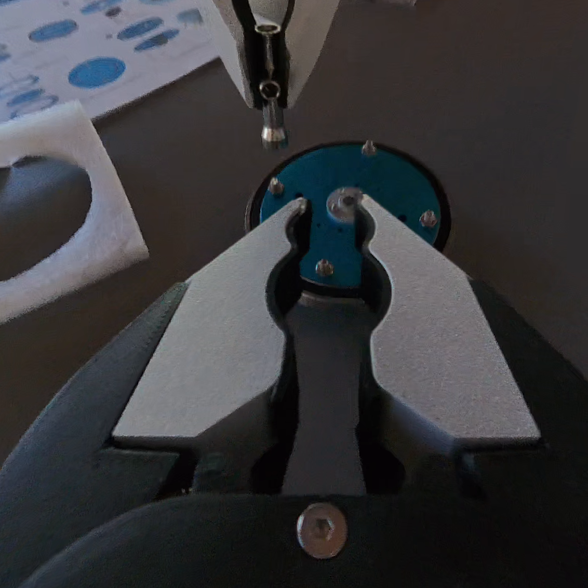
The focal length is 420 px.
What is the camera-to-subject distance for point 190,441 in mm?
69

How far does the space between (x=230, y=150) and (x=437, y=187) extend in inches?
5.04

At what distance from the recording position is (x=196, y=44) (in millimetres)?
307

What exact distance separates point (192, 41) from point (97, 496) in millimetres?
336

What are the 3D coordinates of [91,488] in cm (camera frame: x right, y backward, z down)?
(-2.7, -6.6, 2.6)

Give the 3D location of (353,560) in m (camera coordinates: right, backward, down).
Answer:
(0.007, -0.052, 0.030)

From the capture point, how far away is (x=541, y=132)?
0.225 metres

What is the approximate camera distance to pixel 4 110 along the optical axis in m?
0.286

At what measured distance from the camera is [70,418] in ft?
0.244

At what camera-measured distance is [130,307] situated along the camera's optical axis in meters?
0.205

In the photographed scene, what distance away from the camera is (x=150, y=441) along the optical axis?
2.77 inches

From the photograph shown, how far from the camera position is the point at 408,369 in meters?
0.075

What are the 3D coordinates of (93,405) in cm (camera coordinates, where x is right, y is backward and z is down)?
(-3.2, -7.6, 1.7)

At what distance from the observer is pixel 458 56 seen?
267mm
